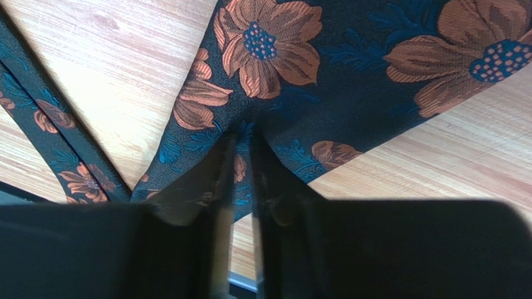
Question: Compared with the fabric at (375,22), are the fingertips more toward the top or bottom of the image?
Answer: bottom

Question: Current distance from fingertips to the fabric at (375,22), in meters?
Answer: 0.076 m

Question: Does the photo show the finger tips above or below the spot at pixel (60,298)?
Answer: above

